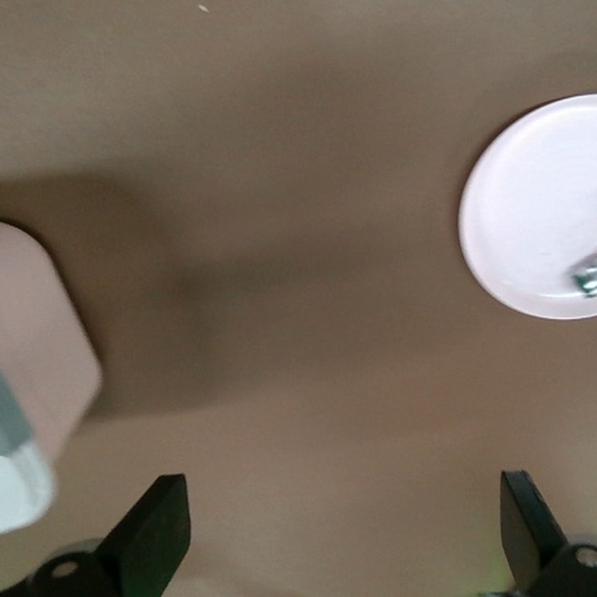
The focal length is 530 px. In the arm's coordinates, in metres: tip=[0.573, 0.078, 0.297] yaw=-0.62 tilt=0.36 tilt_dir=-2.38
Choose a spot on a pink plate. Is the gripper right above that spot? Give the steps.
Pink plate: at (542, 192)
Where the gripper would land: (388, 192)
Gap right in the image ≈ 0.124 m
Gap up in the image ≈ 0.001 m
Image right, in the arm's axes = (cos(yaw), sin(yaw)) = (cos(-0.62), sin(-0.62)) = (0.814, -0.581)
Image up, in the arm's axes = (-sin(yaw), cos(yaw)) = (0.581, 0.814)
Move = gap right * image right + gap up * image up = 0.124 * (0.814, -0.581) + 0.001 * (0.581, 0.814) = (0.102, -0.071) m
Target = tip + move = (0.573, 0.078) + (0.102, -0.071) = (0.675, 0.007) m
Length of the move = sqrt(0.102^2 + (-0.071)^2) = 0.124 m
Lined up (within 0.02 m)? 0.124 >= 0.02, so no
